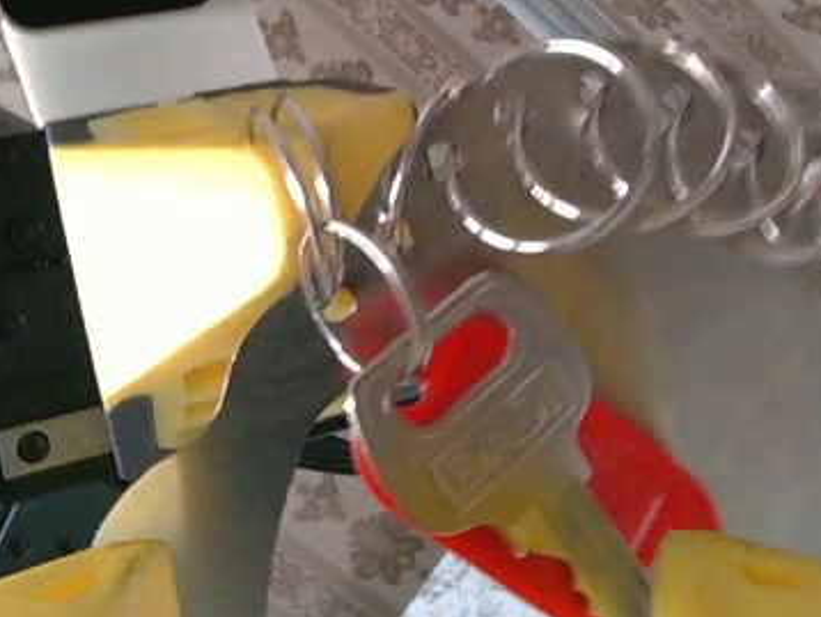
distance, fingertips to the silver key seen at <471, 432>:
1.6 cm.
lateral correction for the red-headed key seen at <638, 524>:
Right.
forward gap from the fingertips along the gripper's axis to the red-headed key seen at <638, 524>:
0.7 cm.
